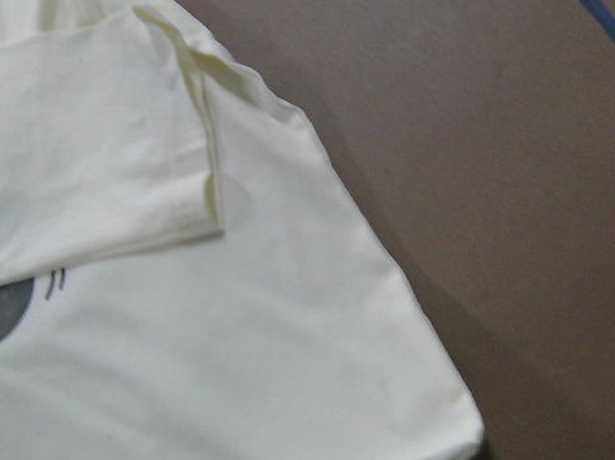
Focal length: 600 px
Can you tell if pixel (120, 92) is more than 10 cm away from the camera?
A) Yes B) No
A

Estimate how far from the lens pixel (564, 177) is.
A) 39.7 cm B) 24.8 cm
B

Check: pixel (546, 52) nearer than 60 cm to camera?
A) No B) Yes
B

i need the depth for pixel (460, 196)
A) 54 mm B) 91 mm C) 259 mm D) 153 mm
C

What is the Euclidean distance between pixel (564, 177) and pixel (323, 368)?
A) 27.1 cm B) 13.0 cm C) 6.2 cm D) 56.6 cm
B

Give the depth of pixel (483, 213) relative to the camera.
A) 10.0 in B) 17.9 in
A

